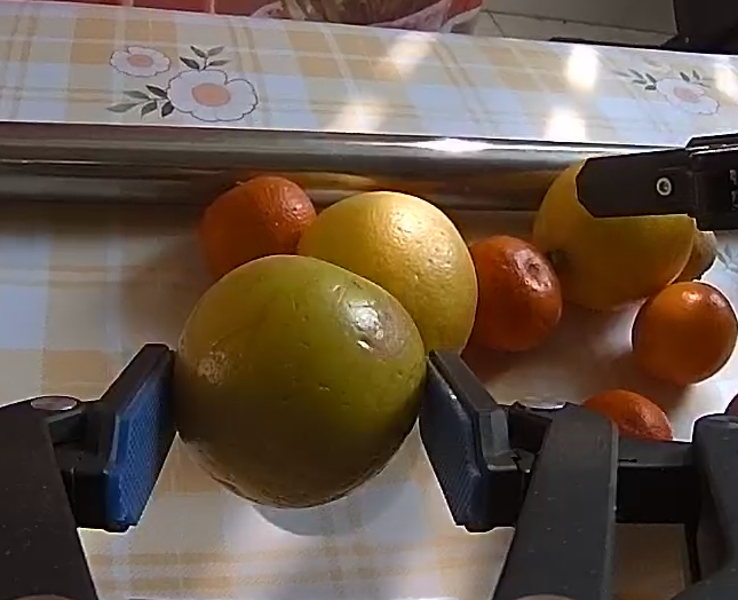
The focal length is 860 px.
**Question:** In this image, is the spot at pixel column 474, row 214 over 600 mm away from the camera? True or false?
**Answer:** False.

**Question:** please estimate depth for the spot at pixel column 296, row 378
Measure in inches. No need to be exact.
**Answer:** 5 in.

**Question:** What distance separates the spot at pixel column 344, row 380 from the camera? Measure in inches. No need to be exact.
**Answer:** 5 in.

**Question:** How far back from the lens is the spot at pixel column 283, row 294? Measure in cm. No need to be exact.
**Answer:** 13 cm.

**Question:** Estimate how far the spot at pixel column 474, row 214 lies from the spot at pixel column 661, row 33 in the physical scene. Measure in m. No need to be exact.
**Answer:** 1.47 m.

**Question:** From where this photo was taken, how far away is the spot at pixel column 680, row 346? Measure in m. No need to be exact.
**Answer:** 0.28 m.

